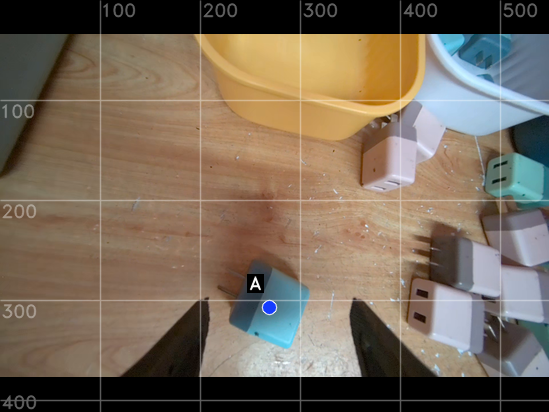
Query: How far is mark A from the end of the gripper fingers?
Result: 3.3 centimetres.
